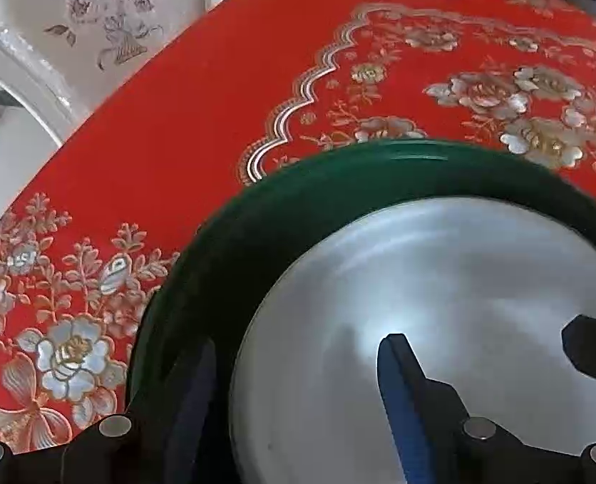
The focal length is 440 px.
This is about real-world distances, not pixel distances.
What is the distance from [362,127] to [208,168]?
0.334 feet

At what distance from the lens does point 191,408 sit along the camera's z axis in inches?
3.57

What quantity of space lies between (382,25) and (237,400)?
1.165 ft

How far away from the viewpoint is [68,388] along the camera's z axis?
7.57 inches

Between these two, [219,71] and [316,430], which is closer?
[316,430]

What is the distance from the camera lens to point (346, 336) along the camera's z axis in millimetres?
138

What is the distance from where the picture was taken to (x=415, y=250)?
0.468 feet

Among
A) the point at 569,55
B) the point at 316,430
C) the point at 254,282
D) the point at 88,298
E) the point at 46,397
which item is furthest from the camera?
the point at 569,55

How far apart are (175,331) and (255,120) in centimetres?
20.6

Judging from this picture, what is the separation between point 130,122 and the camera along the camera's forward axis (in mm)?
321

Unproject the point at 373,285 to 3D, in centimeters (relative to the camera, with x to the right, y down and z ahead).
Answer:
(2.5, 1.4, 14.4)

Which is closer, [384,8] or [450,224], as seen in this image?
[450,224]

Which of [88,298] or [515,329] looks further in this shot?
[88,298]

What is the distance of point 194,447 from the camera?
8.7 centimetres

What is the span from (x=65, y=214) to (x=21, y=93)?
0.462 meters

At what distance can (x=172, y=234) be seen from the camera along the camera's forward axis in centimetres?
24.3

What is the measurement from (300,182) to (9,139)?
218.8 cm

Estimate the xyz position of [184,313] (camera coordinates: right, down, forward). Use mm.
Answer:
(-33, 21, 123)

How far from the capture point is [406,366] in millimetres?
102

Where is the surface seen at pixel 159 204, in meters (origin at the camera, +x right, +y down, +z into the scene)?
(-0.084, -0.023, 0.259)

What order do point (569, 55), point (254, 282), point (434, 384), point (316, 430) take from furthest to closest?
point (569, 55) > point (254, 282) > point (316, 430) > point (434, 384)

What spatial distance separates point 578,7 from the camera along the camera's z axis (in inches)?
14.57

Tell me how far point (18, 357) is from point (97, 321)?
2.21 inches
